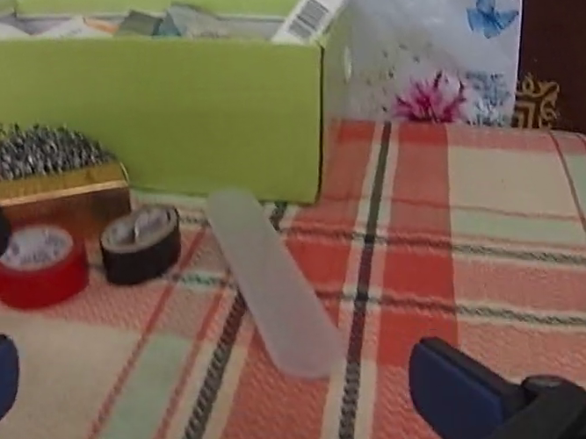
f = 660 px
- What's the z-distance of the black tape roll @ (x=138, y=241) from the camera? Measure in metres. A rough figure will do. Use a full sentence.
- The range from the camera to the black tape roll @ (x=138, y=241) is 0.29 metres.
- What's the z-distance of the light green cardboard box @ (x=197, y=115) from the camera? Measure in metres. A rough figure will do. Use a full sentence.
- The range from the camera to the light green cardboard box @ (x=197, y=115) is 0.34 metres.
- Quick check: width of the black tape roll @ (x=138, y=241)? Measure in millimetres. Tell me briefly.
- Measured across, the black tape roll @ (x=138, y=241) comes to 37 millimetres.
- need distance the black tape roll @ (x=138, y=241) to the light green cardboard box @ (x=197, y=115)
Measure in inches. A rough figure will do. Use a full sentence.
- The distance of the black tape roll @ (x=138, y=241) from the light green cardboard box @ (x=197, y=115) is about 3 inches.
